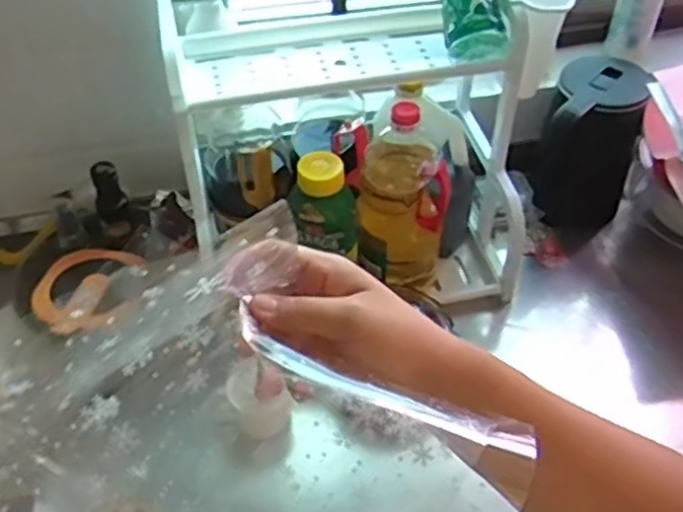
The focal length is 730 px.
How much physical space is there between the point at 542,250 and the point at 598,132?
0.591ft

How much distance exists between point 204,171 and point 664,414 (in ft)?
2.035

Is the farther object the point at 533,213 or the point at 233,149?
the point at 533,213

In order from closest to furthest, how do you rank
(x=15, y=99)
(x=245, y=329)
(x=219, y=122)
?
1. (x=245, y=329)
2. (x=219, y=122)
3. (x=15, y=99)

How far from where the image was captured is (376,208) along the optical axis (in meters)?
0.848

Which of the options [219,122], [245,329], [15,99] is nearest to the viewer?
[245,329]

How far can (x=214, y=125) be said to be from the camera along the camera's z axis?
33.56 inches

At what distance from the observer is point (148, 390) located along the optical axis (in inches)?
15.52

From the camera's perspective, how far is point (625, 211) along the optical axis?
103.9 cm

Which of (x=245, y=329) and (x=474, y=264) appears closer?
(x=245, y=329)

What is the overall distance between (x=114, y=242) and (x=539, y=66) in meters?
0.648

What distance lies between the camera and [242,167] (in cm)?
86.4

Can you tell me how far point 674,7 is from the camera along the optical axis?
1118mm

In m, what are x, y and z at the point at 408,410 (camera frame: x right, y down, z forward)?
(0.036, 0.084, 0.400)

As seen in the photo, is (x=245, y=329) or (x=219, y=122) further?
(x=219, y=122)

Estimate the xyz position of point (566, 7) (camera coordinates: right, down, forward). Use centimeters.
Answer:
(24.3, -26.9, 77.8)

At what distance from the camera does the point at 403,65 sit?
0.814 meters

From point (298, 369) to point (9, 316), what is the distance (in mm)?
627

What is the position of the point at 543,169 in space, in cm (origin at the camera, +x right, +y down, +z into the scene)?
(30.7, -13.2, 110.3)

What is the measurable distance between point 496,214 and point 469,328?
20.1cm

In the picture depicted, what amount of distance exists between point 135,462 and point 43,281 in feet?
1.721

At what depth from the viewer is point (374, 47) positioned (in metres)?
0.847

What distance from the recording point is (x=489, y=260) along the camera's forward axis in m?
0.987
